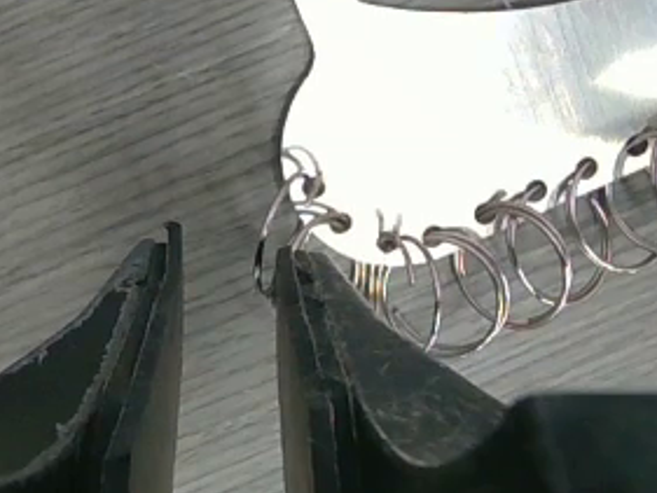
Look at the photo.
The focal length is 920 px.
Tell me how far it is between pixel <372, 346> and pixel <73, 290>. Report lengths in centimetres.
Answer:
Best guess: 8.0 cm.
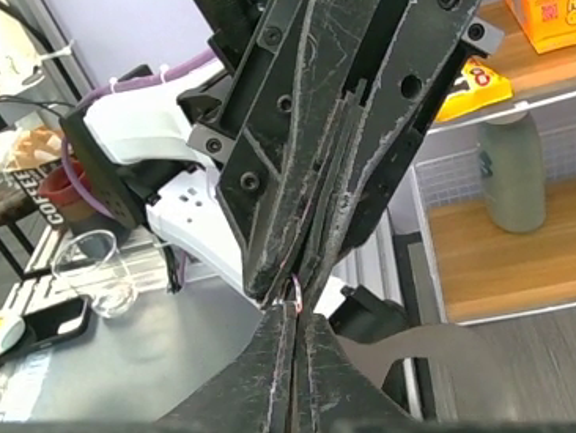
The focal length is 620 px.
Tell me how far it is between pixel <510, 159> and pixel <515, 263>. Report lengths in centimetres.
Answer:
Best guess: 11.6 cm.
